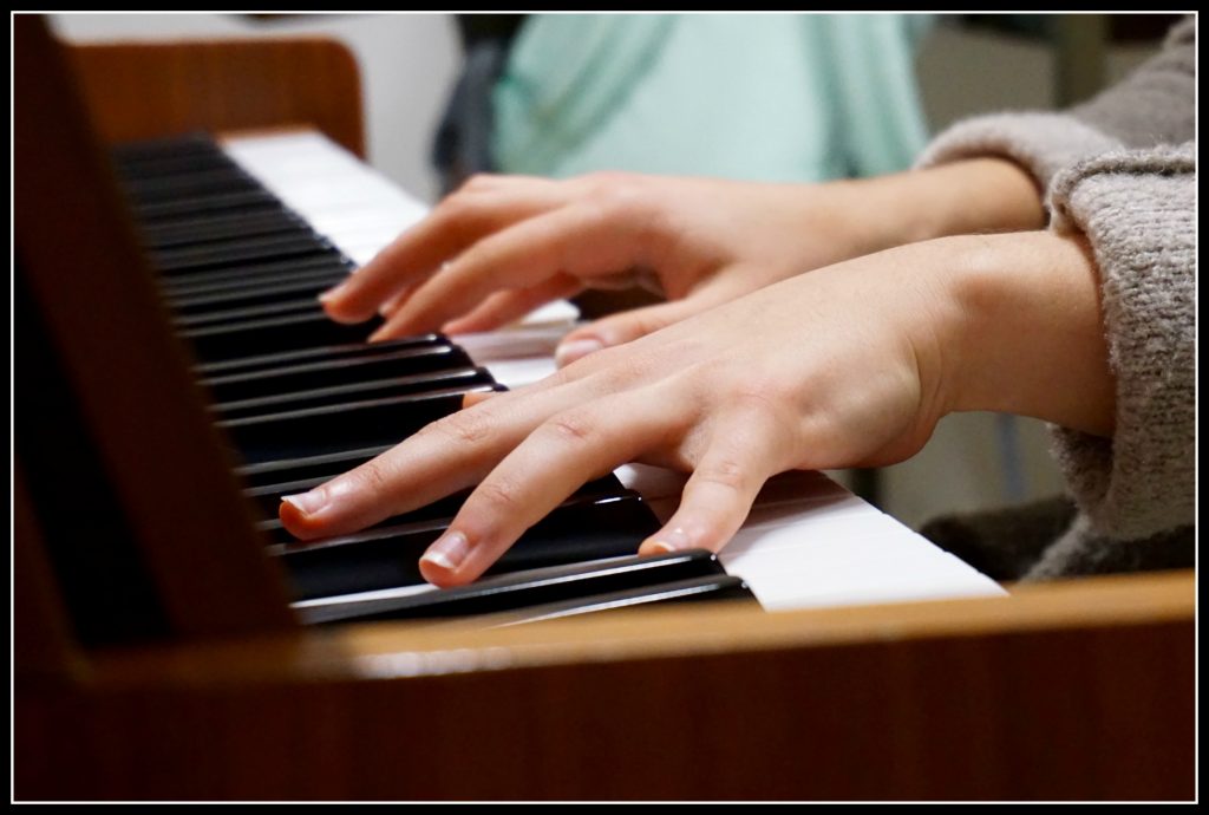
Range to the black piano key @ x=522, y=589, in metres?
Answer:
0.485
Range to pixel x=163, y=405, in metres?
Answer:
0.408
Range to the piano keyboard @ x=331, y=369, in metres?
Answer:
0.676
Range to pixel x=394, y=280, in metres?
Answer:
0.764
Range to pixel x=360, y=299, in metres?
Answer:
0.749
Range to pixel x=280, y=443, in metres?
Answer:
0.599
